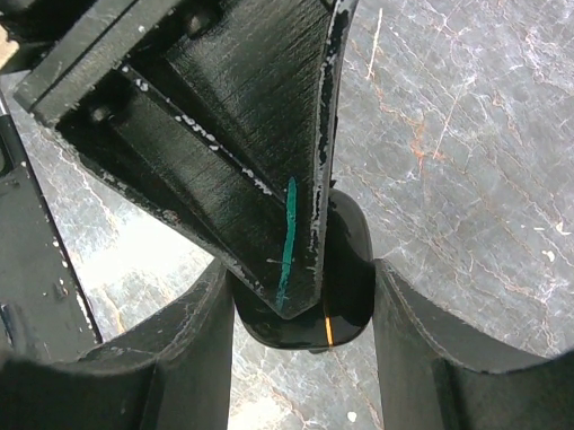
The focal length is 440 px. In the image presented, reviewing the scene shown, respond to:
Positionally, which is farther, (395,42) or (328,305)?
(395,42)

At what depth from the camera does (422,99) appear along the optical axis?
36.9 centimetres

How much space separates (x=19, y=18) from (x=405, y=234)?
0.313 meters

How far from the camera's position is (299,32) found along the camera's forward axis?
90mm

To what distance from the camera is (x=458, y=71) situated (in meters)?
0.371

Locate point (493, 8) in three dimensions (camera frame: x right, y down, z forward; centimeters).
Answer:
(18.4, -18.4, 37.7)

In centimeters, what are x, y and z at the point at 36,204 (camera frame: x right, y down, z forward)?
(-20.8, -0.9, 37.7)

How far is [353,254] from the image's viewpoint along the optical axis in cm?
12.8

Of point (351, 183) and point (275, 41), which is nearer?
point (275, 41)

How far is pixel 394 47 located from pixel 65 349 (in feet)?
1.206

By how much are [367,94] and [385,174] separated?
0.072 meters

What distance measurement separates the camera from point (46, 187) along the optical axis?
0.381m

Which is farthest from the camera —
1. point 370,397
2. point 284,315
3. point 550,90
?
point 550,90

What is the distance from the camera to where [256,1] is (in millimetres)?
88

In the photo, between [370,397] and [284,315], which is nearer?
[284,315]

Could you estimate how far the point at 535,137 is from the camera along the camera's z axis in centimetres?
35.7

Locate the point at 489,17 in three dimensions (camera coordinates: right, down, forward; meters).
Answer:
(0.180, -0.176, 0.376)

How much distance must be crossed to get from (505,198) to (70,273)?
361 mm

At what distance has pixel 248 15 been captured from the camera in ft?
0.293

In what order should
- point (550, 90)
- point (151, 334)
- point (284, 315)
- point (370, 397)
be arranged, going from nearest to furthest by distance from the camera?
point (151, 334)
point (284, 315)
point (370, 397)
point (550, 90)

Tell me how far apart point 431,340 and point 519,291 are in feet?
1.007

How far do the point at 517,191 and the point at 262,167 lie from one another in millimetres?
315

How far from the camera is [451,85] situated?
0.369 m
